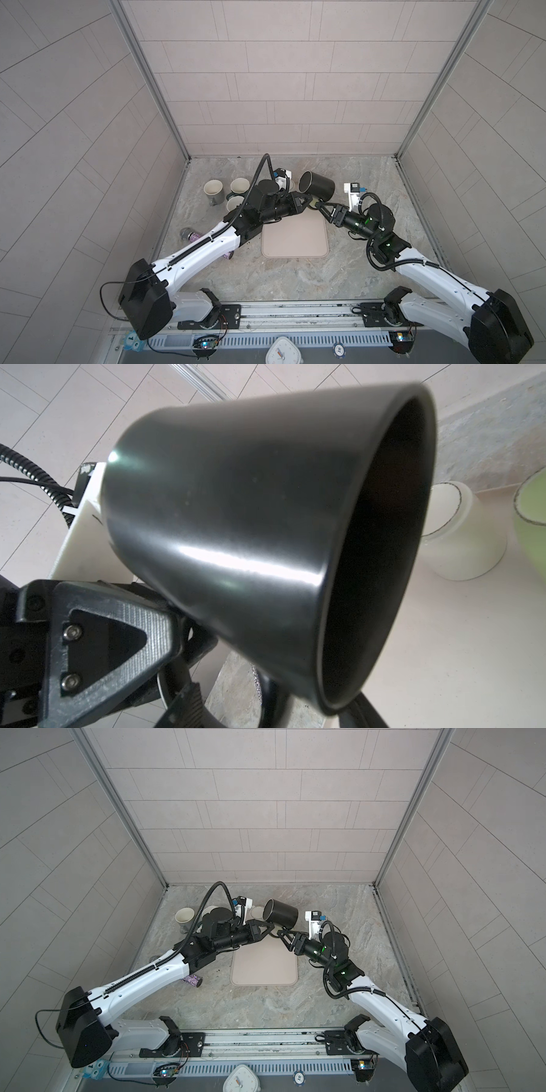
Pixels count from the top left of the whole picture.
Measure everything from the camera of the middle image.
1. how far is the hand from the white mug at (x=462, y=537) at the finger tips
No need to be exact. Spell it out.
Twenty-seven centimetres
